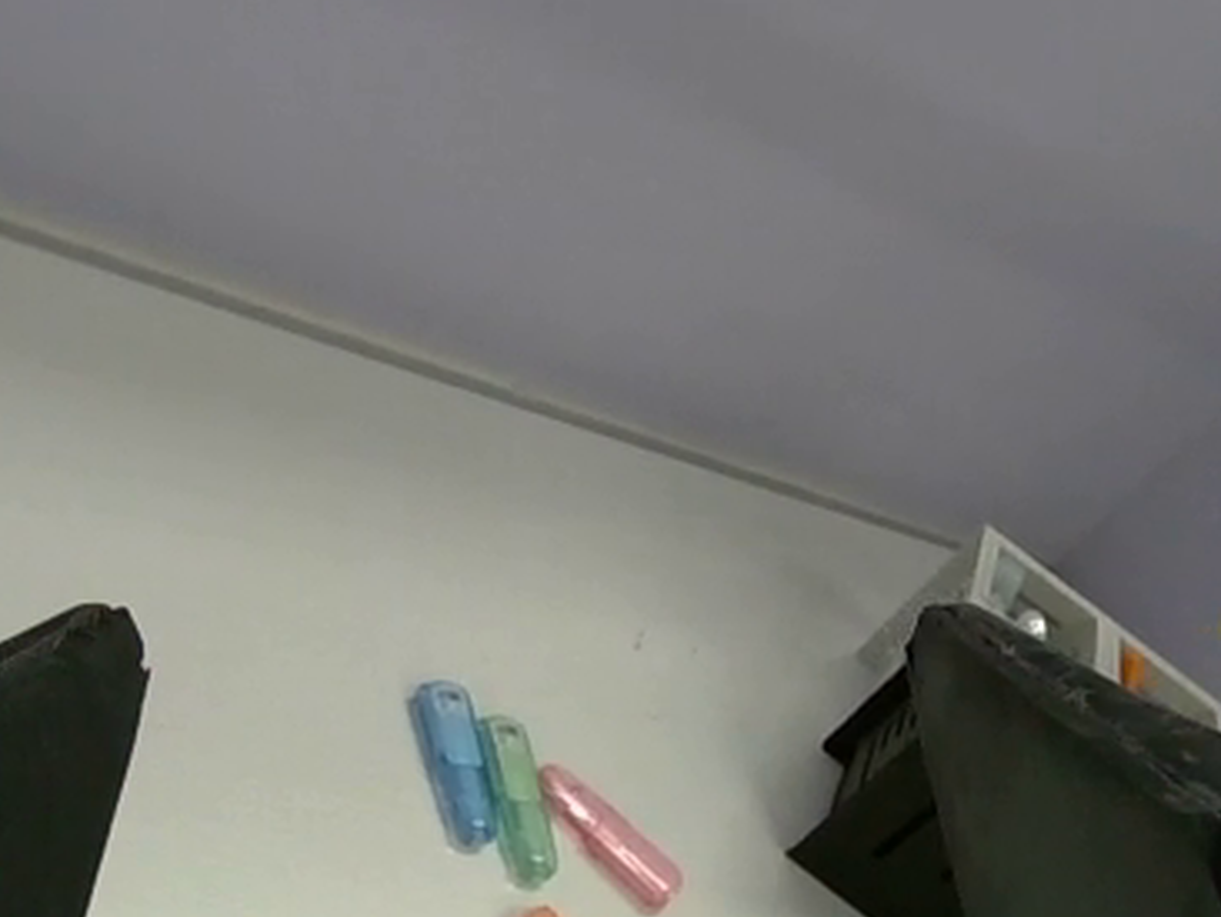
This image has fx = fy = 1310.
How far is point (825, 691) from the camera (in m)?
0.812
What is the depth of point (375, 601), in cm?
65.7
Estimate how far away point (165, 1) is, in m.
0.682
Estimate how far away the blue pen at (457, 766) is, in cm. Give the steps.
Real span: about 8.2 cm
Endpoints: (435, 681), (479, 846)
Apparent span = sqrt((479 - 435)^2 + (846 - 681)^2) = 171 px
Distance = focal length * real span / apparent span = 1310 * 8.2 / 171 = 62.8 cm
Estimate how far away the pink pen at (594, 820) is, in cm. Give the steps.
Real span: about 8.3 cm
Endpoints: (542, 768), (669, 895)
Apparent span = sqrt((669 - 542)^2 + (895 - 768)^2) = 180 px
Distance = focal length * real span / apparent span = 1310 * 8.3 / 180 = 60.4 cm
